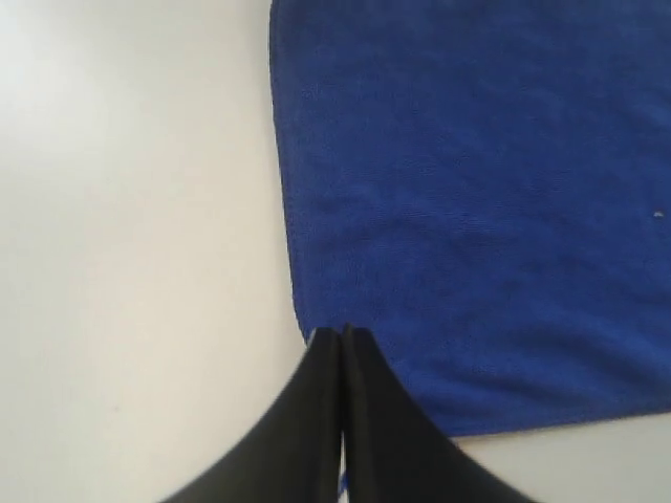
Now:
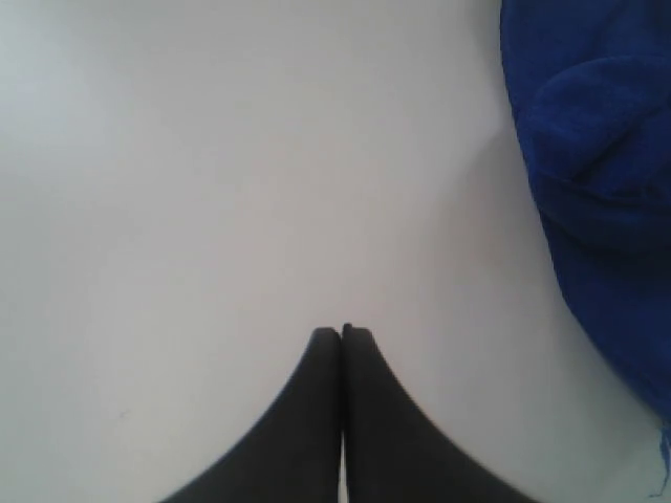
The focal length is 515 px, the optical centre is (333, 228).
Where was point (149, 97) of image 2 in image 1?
[140, 82]
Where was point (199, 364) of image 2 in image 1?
[194, 353]
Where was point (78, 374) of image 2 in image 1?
[70, 364]
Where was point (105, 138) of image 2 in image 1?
[95, 124]
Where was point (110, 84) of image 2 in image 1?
[100, 68]
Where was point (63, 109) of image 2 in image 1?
[52, 94]
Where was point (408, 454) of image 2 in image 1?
on the gripper
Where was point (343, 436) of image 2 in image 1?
on the gripper
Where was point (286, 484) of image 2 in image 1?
on the gripper
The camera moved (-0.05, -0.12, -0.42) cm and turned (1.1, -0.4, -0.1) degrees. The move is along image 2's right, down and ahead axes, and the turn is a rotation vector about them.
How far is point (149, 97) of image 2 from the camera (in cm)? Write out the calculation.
Same point in image 1: (140, 82)
Lens distortion: small
Corrected for the turn = (140, 82) rotated by (-1.1, 0.4, 0.1) degrees = (145, 93)
Shift in x = 145 - 149 = -4 px, too small to triangulate
Depth ≈ 30.3 cm
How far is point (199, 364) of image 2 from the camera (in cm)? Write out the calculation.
Same point in image 1: (194, 353)
Lens distortion: small
Corrected for the turn = (194, 353) rotated by (-1.1, 0.4, 0.1) degrees = (197, 363)
Shift in x = 197 - 199 = -2 px, too small to triangulate
Depth ≈ 26.1 cm
